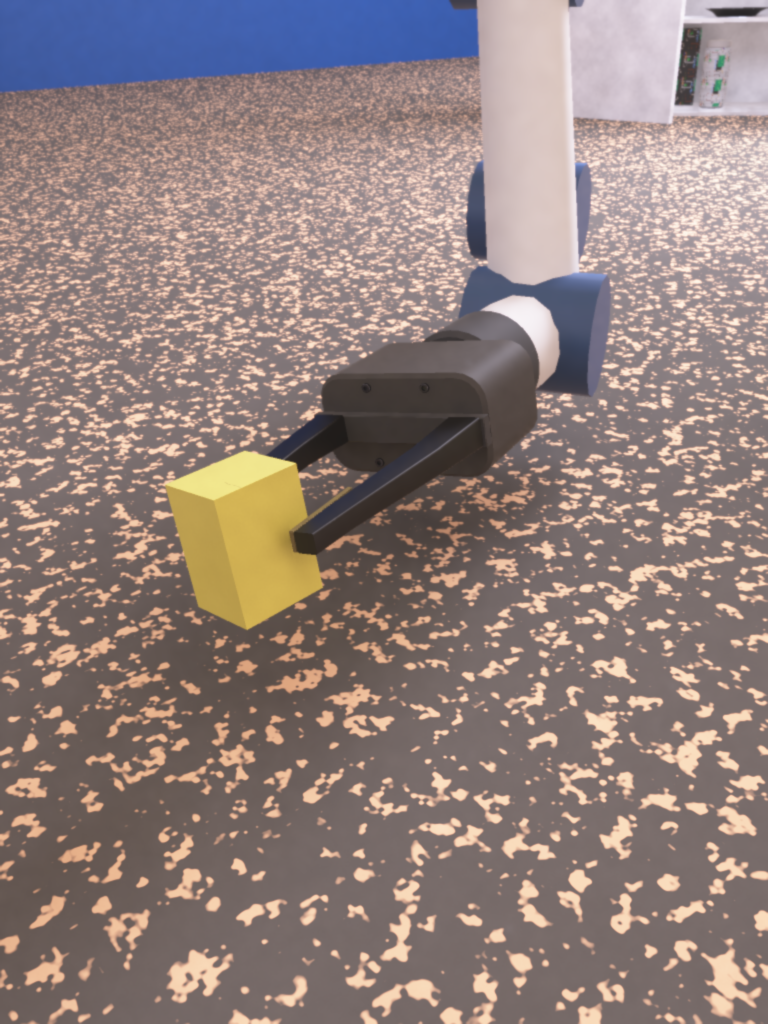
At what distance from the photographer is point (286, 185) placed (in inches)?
62.06

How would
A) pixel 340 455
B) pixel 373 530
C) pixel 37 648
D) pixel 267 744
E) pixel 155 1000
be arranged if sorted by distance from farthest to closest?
pixel 373 530, pixel 340 455, pixel 37 648, pixel 267 744, pixel 155 1000

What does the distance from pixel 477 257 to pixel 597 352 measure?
0.693ft

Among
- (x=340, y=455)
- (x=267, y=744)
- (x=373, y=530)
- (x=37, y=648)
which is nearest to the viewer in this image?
(x=267, y=744)

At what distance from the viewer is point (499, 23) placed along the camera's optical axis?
599mm

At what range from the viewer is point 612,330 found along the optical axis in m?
0.871

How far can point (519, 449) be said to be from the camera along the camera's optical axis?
0.650m

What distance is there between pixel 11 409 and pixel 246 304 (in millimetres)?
309

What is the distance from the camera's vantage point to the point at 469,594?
496 mm

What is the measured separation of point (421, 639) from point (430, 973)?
179mm

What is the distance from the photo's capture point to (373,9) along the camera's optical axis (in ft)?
13.498

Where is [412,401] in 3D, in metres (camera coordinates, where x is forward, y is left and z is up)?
(0.475, -0.014, 0.055)

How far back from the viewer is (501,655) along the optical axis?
0.450 m

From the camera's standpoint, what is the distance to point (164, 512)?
583 millimetres

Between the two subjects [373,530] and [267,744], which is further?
[373,530]

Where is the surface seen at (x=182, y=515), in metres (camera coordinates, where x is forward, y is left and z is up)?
(0.375, 0.080, -0.001)

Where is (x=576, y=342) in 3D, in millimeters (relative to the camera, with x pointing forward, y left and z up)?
(578, -117, 103)

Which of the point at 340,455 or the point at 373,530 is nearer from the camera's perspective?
the point at 340,455

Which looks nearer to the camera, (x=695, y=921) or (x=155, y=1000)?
(x=155, y=1000)

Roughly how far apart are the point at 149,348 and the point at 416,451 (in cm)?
50.1

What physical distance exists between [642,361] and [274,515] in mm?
515

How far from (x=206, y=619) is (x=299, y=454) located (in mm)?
98

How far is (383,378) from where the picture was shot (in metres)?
0.479
